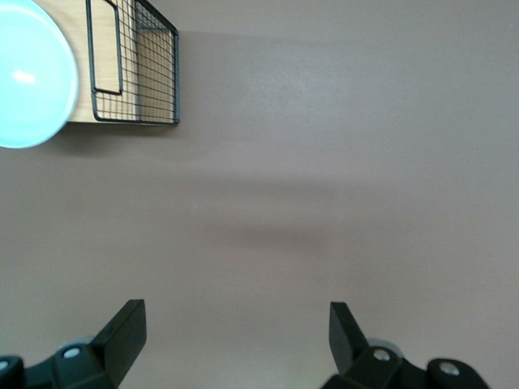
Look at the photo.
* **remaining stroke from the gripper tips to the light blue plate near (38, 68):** 0.255 m
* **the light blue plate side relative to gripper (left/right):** Left
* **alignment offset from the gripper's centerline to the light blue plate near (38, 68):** Left 0.269 m, then up 0.193 m
